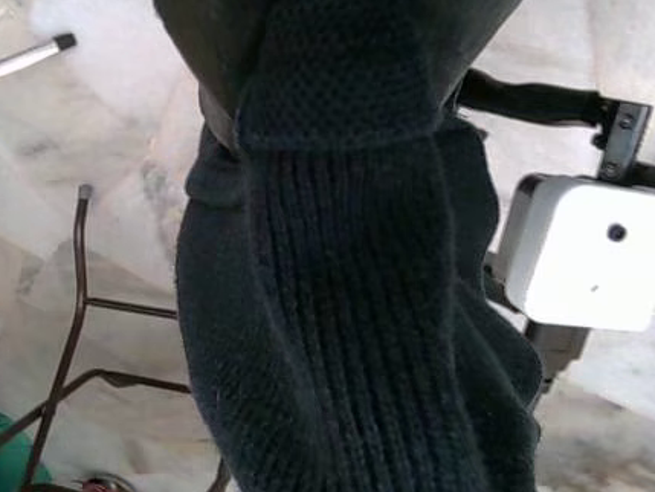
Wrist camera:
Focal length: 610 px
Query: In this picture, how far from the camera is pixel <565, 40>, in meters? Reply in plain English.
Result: The distance from the camera to pixel <565, 40> is 0.855m.
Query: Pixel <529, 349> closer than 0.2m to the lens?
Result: Yes.
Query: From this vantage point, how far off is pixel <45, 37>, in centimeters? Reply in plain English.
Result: Looking through the camera, pixel <45, 37> is about 97.5cm away.
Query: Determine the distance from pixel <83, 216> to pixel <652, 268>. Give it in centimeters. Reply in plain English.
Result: The distance from pixel <83, 216> to pixel <652, 268> is 109.3cm.
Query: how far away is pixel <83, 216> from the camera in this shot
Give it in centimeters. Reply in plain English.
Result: The range from the camera to pixel <83, 216> is 114.9cm.
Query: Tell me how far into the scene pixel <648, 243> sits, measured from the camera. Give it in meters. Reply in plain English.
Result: The camera sees pixel <648, 243> at a depth of 0.229m.
